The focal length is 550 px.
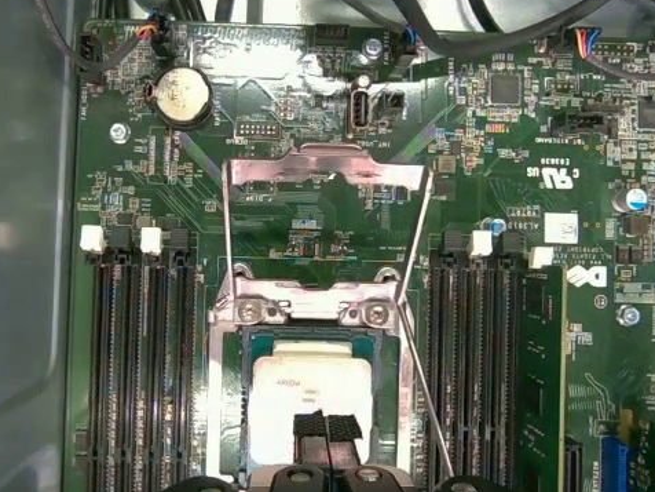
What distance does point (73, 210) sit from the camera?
0.659 ft

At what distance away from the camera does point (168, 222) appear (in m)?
0.202

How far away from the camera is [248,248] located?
0.206m

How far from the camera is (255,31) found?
0.679 feet

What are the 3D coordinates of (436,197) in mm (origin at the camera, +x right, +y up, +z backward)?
(42, 19, -212)

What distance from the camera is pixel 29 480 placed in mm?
179

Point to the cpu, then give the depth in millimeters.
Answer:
(303, 389), 199 millimeters

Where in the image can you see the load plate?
(322,171)

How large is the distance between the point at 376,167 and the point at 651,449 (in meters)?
0.138

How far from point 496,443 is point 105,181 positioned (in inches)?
7.02

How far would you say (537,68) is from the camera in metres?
0.216

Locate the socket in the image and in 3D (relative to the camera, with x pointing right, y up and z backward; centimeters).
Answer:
(256, 353), at (-2.6, -3.9, -20.0)

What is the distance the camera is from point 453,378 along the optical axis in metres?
0.210

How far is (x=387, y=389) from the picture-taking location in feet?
0.677

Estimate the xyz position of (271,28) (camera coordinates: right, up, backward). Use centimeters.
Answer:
(-2.2, 8.5, -20.8)

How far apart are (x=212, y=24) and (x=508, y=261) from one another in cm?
14.3

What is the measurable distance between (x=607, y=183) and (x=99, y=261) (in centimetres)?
19.6
